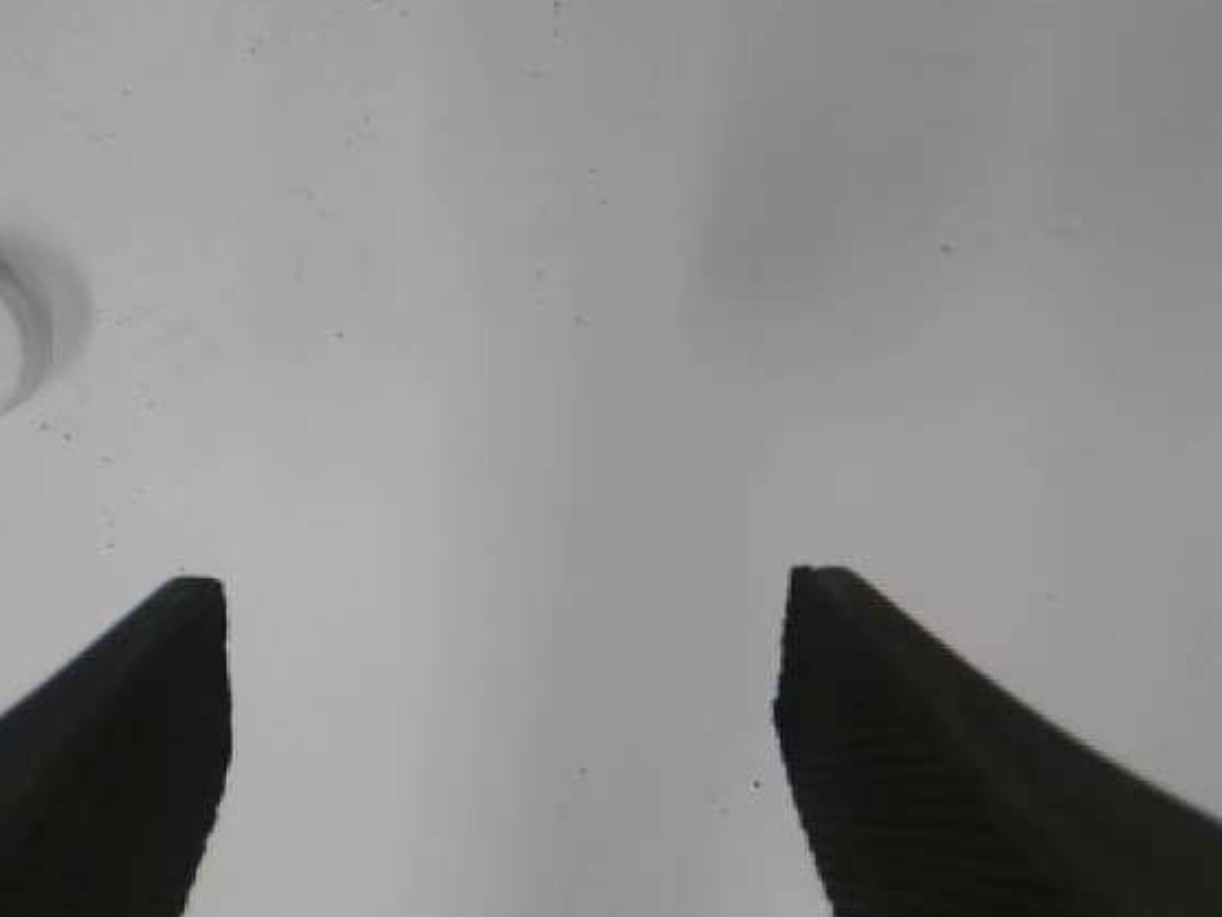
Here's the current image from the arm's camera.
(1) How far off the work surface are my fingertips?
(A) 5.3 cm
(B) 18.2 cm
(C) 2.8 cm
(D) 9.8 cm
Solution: D
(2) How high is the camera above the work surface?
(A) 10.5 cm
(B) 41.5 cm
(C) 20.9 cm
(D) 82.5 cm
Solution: C
